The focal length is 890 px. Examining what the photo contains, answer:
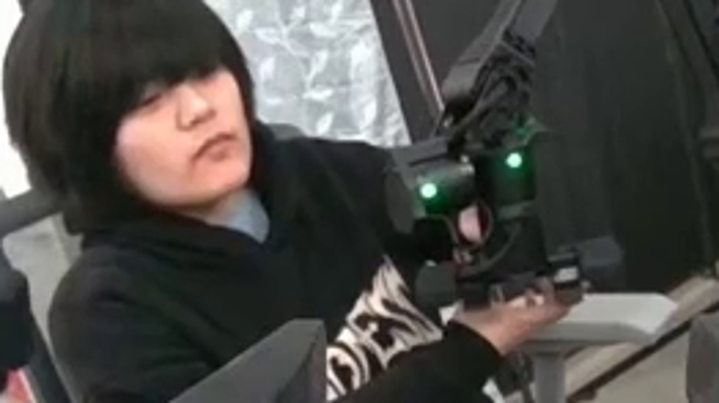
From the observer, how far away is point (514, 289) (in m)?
0.60

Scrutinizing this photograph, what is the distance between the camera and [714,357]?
92 mm

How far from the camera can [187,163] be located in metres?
0.68

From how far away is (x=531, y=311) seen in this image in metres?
0.60

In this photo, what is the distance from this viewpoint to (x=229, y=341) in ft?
2.13

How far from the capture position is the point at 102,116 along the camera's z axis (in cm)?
67.0

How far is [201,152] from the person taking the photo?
0.68 meters

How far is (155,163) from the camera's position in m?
0.68

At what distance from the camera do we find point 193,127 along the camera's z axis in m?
0.68
